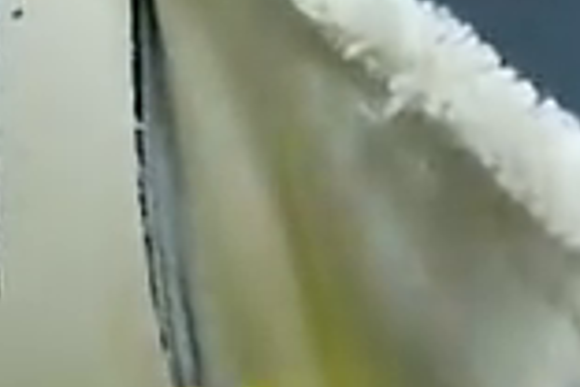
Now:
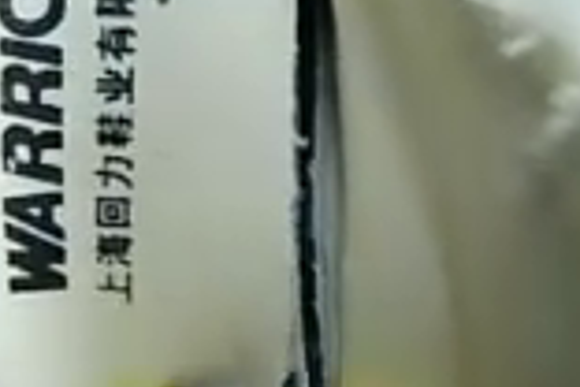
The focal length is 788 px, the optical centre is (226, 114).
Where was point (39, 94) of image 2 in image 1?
out of view
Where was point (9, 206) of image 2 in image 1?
out of view
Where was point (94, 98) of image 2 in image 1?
out of view
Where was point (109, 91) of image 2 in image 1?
out of view
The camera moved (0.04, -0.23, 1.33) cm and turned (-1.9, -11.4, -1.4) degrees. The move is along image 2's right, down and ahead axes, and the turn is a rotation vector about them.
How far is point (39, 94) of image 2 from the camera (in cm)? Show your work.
Same point in image 1: out of view, so can't triangulate
Depth by eye: about 9.5 cm
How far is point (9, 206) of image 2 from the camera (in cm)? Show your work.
Same point in image 1: out of view, so can't triangulate
Depth by eye: about 9.6 cm
